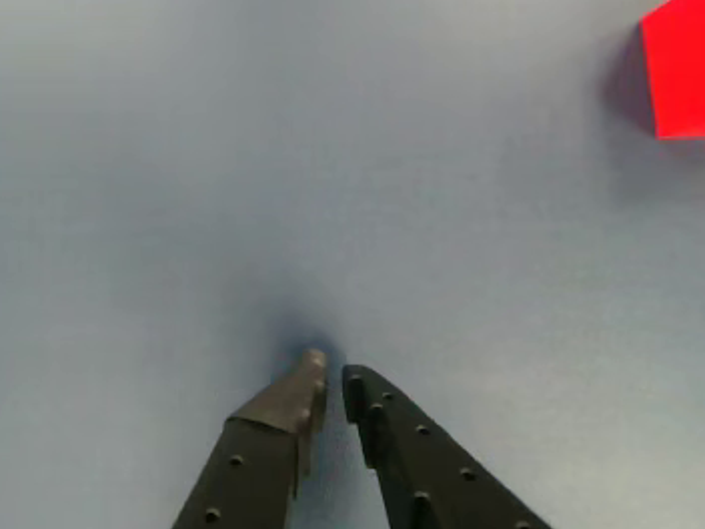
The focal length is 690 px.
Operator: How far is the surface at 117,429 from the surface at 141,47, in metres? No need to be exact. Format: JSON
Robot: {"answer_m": 0.08}
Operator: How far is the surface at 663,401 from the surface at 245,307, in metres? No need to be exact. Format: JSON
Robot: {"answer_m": 0.09}
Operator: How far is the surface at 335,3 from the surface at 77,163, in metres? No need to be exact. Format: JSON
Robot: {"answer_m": 0.07}
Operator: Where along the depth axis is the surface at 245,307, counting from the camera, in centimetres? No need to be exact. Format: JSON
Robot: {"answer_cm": 15}
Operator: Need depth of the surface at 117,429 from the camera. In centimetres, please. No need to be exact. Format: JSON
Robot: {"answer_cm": 14}
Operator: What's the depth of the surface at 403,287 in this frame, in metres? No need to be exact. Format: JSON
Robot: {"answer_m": 0.15}
